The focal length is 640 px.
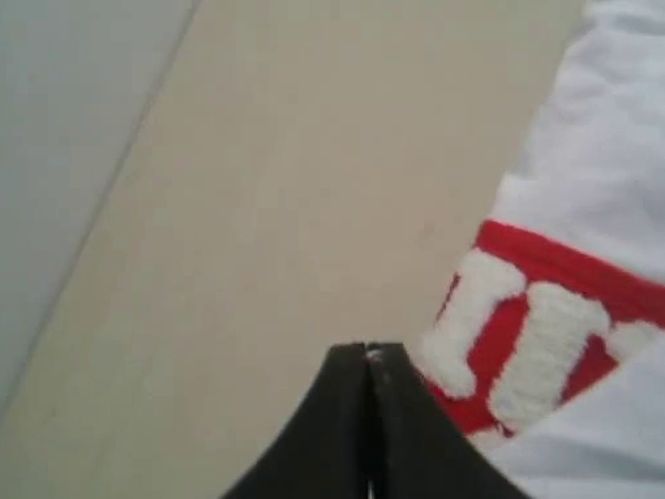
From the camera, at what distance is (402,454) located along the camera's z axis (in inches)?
3.17

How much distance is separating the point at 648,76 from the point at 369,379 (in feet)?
0.538

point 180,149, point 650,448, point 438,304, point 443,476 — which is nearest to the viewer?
point 443,476

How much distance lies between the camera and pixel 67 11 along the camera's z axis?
330mm

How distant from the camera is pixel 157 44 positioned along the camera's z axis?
14.72 inches

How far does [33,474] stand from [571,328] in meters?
0.346

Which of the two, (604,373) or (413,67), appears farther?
(413,67)

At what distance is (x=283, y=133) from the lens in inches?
12.82

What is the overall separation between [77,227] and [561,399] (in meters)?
0.304

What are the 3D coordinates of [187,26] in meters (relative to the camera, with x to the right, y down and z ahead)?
(-0.086, -0.133, 0.383)

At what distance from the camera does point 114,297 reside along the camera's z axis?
38.8 cm

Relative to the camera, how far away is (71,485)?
1.245ft

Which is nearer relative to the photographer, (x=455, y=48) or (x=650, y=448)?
(x=650, y=448)

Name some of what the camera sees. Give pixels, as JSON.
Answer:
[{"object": "fuzzy logo", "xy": [531, 342]}]

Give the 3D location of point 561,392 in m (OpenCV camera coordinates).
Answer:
(0.069, 0.043, 0.195)

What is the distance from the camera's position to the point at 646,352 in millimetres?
181

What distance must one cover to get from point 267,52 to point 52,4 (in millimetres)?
107

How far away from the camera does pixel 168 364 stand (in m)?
0.347
